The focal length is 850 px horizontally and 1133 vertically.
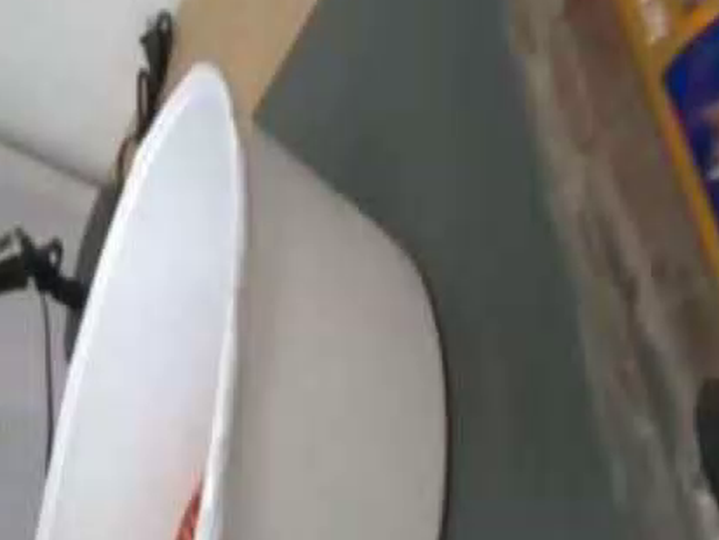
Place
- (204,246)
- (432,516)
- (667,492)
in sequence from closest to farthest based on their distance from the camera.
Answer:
(667,492), (432,516), (204,246)

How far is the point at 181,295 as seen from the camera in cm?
39.9

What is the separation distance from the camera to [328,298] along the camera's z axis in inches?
10.38

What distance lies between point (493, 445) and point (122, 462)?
0.21 m

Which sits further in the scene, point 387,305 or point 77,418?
point 77,418

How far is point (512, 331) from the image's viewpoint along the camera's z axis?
0.947ft

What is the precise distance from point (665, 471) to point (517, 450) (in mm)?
55

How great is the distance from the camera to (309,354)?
0.812 feet

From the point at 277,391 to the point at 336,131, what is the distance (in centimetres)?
21.5

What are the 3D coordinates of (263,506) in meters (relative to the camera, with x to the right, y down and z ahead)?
(-0.026, 0.047, 0.224)

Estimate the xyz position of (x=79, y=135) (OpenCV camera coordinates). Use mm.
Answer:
(-312, -112, 939)

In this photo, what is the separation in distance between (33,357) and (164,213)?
0.76 metres

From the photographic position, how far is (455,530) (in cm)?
28.7

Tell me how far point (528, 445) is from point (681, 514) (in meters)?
0.06

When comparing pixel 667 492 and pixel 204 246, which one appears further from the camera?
pixel 204 246

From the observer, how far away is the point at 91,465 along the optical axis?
0.40 metres

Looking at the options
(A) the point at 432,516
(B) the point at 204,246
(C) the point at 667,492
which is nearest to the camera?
(C) the point at 667,492

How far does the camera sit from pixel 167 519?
409mm

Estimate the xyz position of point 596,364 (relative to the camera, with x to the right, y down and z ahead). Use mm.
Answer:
(69, 21, 256)

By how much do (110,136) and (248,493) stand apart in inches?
30.67

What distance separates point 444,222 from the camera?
336mm

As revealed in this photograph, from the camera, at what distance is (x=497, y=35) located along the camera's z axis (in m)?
0.34
